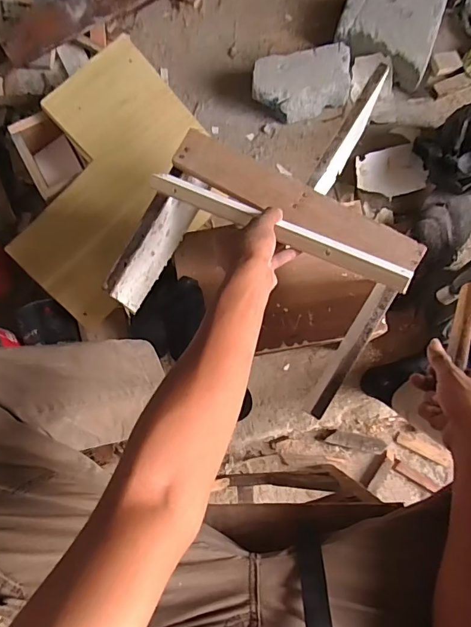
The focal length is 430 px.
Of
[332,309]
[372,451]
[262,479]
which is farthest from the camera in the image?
[372,451]

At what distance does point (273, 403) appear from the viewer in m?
0.91

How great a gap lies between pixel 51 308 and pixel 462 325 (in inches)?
28.76

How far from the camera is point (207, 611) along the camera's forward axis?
0.37 metres

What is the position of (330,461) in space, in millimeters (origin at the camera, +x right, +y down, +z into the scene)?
(199, 319, 904)

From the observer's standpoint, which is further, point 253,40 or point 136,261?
point 253,40

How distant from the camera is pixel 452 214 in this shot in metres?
0.91

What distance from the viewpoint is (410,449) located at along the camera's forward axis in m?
0.91

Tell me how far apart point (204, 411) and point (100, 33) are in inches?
42.02

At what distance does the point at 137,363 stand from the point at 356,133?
516mm

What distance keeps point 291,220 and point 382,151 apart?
0.51m

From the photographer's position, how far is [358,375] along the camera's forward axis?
0.92 m

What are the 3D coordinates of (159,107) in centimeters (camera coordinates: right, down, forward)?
(-15.9, -41.5, 93.7)

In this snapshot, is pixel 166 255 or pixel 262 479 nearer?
pixel 166 255

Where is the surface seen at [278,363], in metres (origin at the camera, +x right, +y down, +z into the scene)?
(0.089, 0.111, 0.921)

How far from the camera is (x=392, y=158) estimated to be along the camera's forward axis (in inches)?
38.65

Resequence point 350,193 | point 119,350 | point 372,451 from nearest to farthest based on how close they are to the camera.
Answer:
1. point 119,350
2. point 372,451
3. point 350,193

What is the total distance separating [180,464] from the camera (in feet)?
1.01

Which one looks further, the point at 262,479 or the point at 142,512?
the point at 262,479

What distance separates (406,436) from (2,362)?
788 mm

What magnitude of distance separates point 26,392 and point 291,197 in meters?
0.41

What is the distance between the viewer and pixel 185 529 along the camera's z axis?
0.943ft

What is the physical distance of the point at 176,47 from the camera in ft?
3.57
